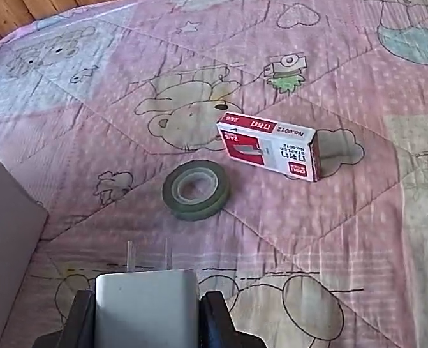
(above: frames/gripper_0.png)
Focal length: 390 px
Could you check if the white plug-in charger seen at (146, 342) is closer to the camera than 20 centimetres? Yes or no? Yes.
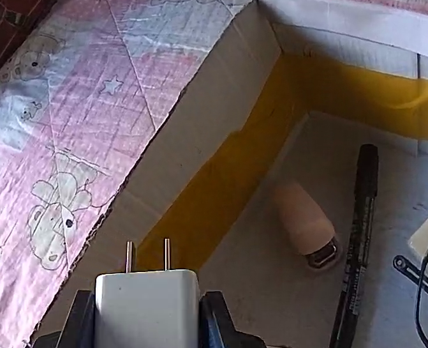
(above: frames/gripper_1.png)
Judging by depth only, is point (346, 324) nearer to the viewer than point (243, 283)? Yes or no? Yes.
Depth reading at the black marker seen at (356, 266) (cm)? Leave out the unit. 22.0
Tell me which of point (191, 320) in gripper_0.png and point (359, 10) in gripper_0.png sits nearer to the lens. point (191, 320) in gripper_0.png
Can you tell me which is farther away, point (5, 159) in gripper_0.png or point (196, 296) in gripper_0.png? point (5, 159) in gripper_0.png
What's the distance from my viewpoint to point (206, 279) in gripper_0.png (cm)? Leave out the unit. 23.9
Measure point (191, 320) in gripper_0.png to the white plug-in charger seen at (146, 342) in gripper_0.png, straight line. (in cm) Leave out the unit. 1.4
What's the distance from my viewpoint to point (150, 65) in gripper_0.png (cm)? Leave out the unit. 41.4
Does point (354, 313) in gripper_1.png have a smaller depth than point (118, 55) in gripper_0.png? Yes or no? Yes.
